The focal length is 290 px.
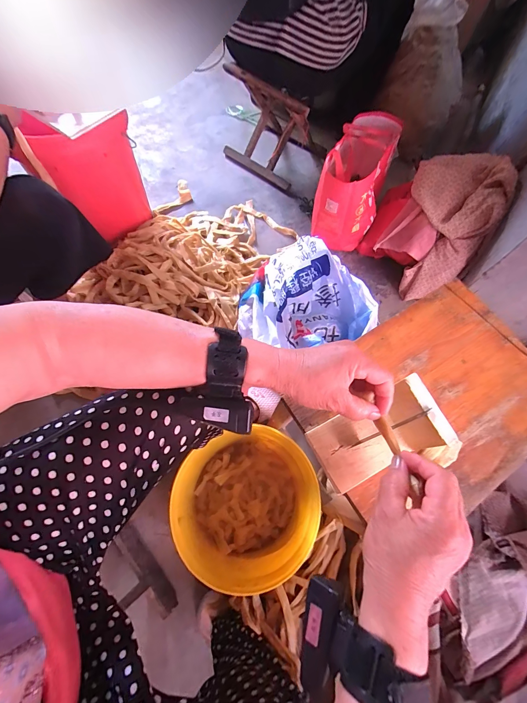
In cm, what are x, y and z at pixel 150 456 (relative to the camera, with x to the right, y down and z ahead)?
(-12.3, 11.4, 31.9)

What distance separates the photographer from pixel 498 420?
14.97 inches

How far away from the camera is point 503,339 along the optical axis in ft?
1.394

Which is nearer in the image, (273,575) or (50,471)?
(50,471)

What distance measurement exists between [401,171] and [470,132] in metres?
0.300

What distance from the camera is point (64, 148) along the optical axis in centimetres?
62.9

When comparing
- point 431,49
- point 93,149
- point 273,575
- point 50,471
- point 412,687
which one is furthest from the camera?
point 431,49

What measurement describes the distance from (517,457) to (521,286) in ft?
1.847

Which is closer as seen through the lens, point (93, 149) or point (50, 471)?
point (50, 471)

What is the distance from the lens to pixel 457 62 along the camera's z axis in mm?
1007

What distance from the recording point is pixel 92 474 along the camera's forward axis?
304 millimetres

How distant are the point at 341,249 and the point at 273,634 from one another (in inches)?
37.79

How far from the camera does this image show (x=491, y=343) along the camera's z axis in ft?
1.382

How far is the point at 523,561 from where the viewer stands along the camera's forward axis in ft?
1.457

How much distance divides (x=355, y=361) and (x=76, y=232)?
2.061ft

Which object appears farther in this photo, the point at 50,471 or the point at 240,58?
the point at 240,58

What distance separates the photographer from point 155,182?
1040 mm

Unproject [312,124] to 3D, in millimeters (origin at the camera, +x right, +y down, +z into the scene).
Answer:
(191, -877, 1141)

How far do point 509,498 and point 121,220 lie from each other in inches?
48.82

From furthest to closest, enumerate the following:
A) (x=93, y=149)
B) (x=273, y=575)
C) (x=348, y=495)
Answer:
1. (x=93, y=149)
2. (x=273, y=575)
3. (x=348, y=495)

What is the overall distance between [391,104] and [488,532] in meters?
1.341

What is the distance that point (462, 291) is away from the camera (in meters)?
0.452

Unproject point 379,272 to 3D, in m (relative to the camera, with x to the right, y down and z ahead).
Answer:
(0.375, -0.253, 0.950)
